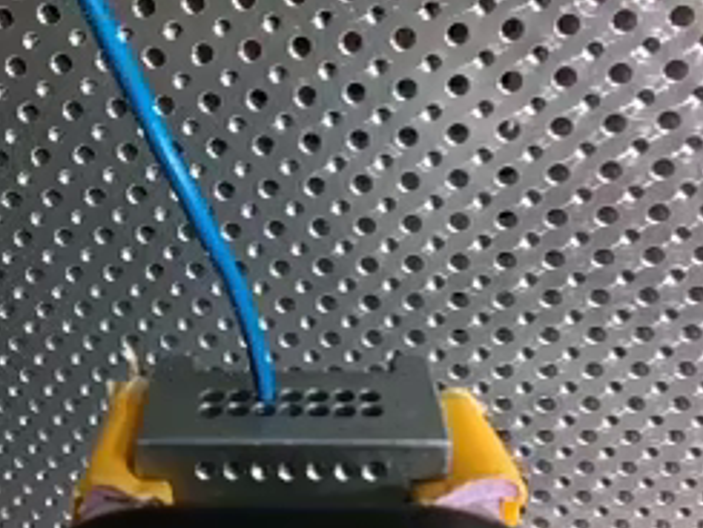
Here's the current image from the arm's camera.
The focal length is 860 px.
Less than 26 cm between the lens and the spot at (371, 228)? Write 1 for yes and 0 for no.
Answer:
0
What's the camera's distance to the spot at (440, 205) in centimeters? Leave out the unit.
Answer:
37.7
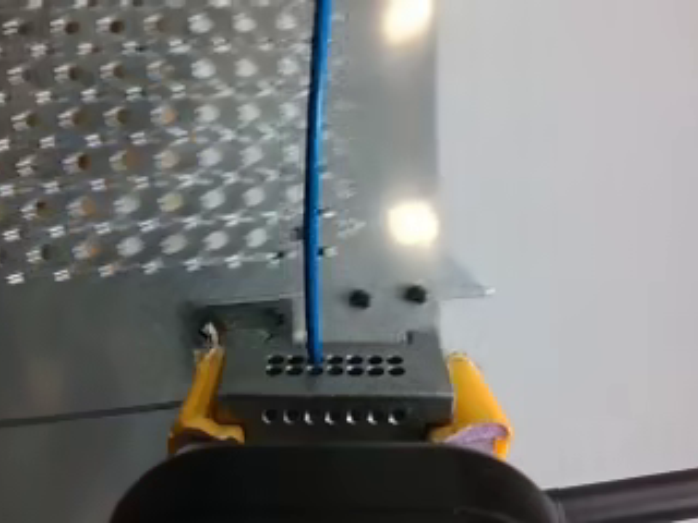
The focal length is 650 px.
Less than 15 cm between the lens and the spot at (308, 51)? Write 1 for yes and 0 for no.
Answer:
0
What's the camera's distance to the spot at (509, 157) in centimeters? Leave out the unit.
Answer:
35.6
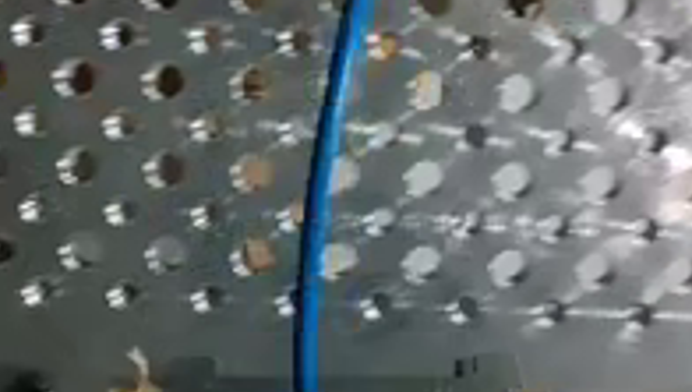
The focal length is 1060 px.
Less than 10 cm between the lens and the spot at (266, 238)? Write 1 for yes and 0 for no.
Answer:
0
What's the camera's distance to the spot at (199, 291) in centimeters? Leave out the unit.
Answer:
24.8
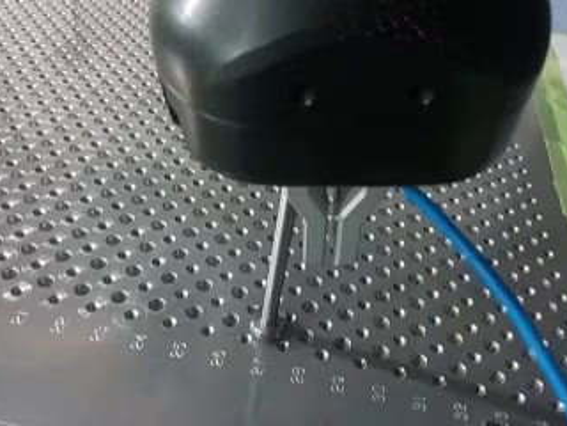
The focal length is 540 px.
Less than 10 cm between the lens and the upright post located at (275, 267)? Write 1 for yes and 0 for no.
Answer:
0
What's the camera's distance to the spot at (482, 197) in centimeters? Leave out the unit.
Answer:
39.9
